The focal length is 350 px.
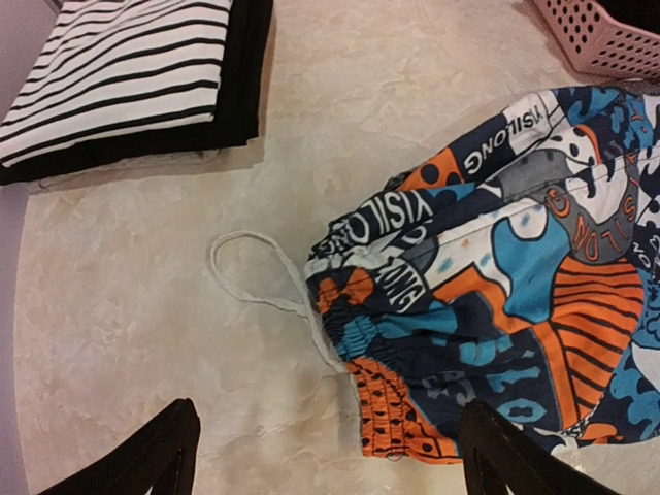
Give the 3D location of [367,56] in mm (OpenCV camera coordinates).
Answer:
(36, -167, 284)

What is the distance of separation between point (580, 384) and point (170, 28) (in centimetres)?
34.9

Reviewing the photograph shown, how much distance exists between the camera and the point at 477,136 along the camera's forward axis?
20.8 centimetres

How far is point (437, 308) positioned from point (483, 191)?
0.226 ft

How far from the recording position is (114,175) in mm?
269

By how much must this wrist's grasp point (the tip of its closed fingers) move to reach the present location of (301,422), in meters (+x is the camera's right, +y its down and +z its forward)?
(-0.017, 0.066, 0.118)

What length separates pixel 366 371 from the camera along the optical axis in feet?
0.615

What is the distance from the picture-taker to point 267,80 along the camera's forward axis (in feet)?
0.929

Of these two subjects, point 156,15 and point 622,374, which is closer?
point 622,374

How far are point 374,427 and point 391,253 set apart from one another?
106mm

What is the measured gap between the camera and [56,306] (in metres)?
0.241

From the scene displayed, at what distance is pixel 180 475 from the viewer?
0.253 feet

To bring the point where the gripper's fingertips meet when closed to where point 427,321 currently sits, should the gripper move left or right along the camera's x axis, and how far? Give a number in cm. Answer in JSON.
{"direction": "right", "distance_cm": 4.7}

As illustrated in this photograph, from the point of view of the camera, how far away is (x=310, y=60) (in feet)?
0.939

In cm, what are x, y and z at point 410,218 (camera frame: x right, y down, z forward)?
(4.4, -1.3, 18.1)

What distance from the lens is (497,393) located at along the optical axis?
6.34 inches

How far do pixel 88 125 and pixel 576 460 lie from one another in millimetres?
440

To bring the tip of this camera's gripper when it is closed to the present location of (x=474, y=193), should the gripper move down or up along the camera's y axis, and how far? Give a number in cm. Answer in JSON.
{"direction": "up", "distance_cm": 7.9}

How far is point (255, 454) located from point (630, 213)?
0.315 meters

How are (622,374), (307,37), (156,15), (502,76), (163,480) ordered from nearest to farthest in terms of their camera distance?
(163,480)
(622,374)
(156,15)
(502,76)
(307,37)

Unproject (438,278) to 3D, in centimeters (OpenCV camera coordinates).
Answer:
(5.1, 1.7, 15.6)

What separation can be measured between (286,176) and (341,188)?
0.042 metres

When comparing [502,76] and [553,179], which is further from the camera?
[502,76]

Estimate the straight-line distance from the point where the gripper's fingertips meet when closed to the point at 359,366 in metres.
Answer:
0.098

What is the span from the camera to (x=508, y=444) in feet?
0.212

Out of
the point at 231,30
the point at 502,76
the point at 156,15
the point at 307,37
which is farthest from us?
the point at 307,37
